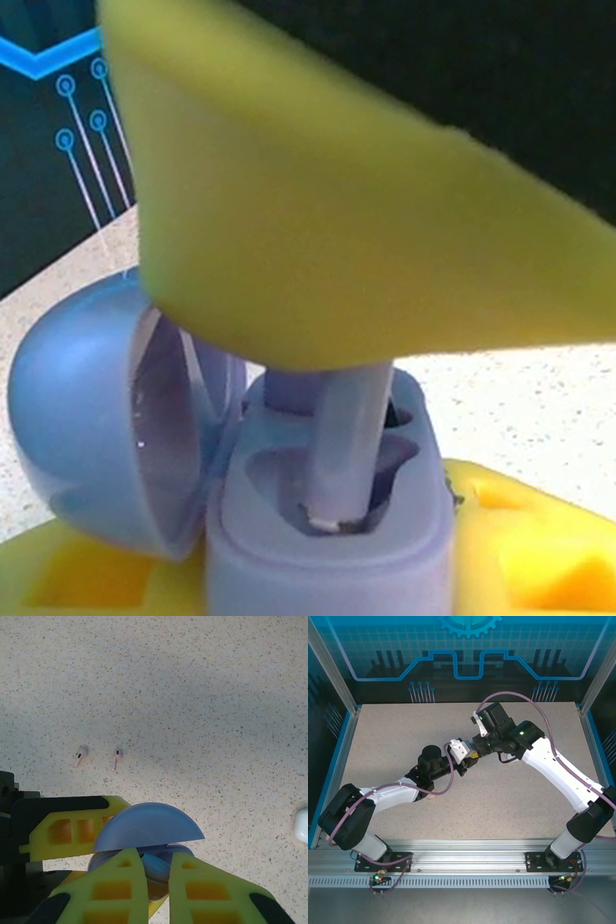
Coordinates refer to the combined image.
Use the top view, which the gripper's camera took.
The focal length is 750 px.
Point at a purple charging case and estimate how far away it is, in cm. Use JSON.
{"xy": [327, 559], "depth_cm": 5.1}
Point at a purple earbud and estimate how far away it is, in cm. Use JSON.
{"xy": [352, 443], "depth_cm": 5.9}
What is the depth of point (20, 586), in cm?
6.2
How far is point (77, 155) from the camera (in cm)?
61.5
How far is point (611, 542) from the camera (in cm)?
6.5
